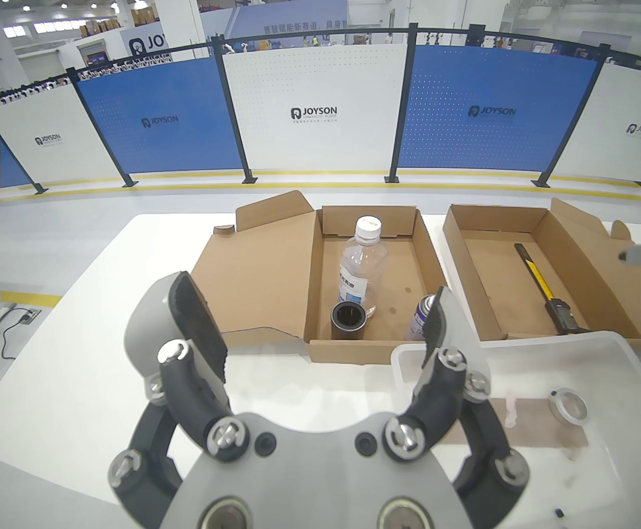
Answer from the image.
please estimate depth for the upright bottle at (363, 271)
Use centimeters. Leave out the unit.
31.8
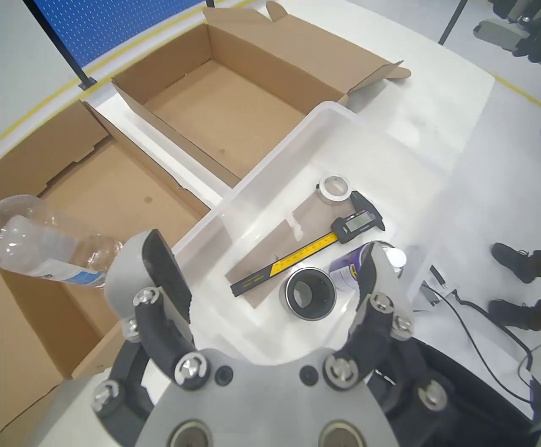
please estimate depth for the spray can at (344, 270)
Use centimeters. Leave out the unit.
21.8
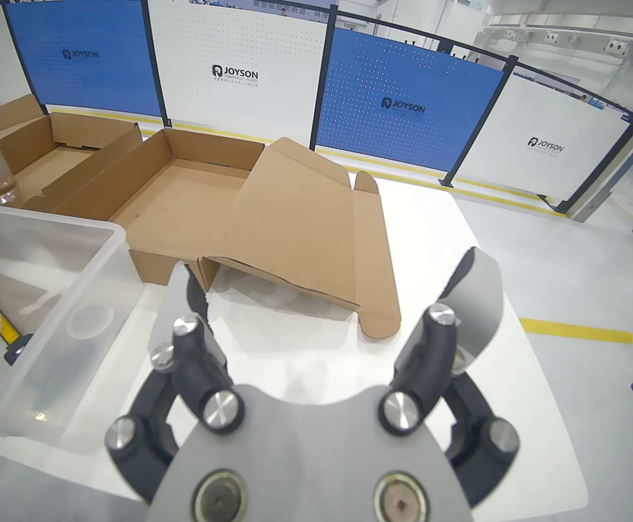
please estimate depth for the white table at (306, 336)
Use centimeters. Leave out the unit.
29.0
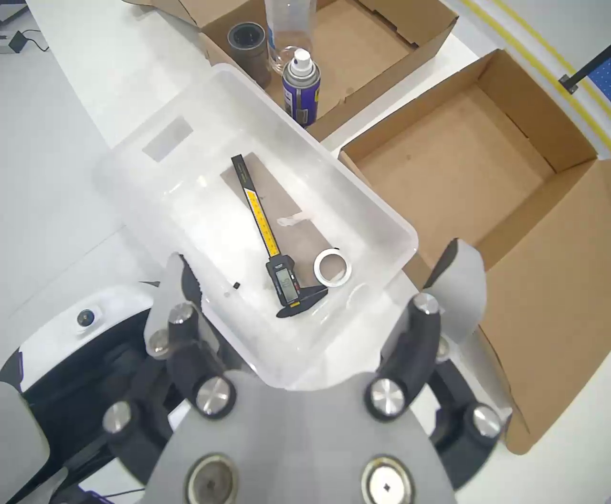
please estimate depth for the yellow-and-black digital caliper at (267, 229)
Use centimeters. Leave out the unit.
30.5
